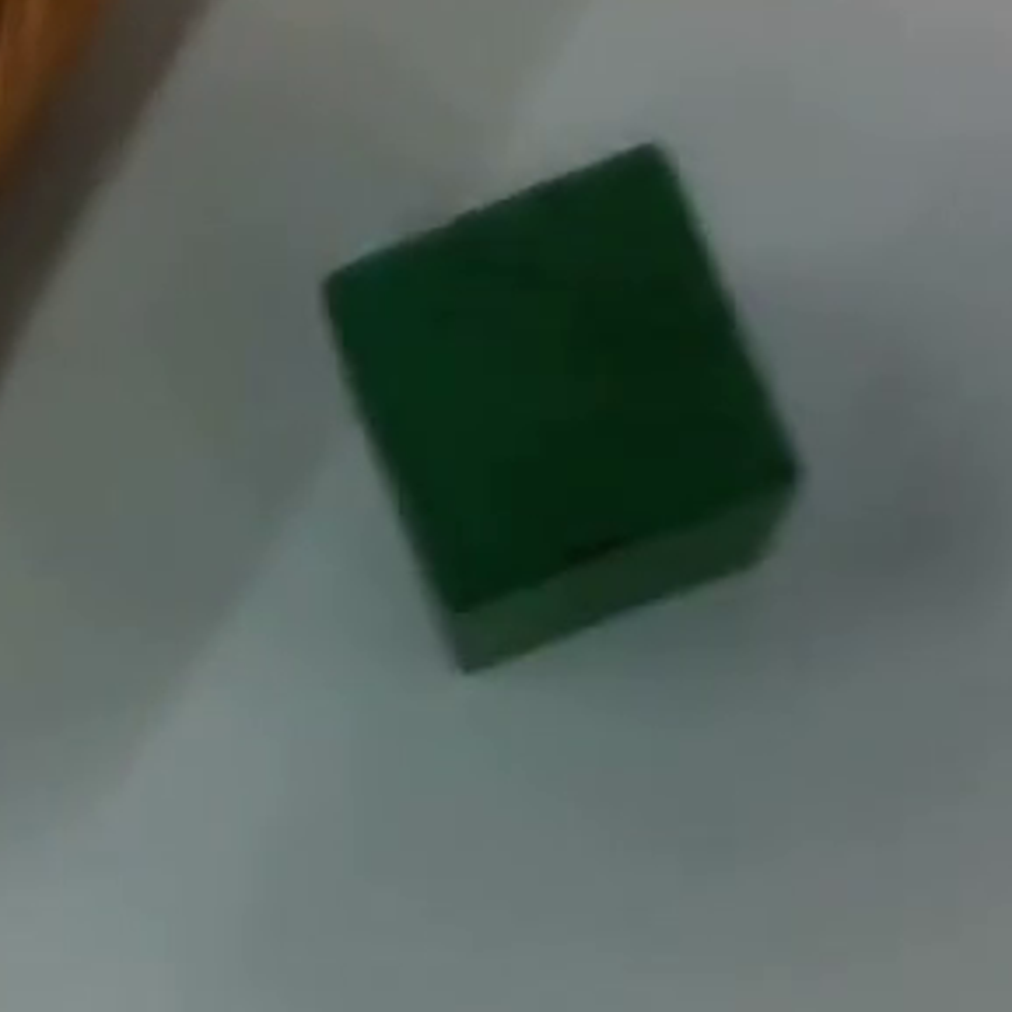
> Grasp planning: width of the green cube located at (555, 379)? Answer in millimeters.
48 millimeters
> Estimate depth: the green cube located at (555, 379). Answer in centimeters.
27.4 centimeters
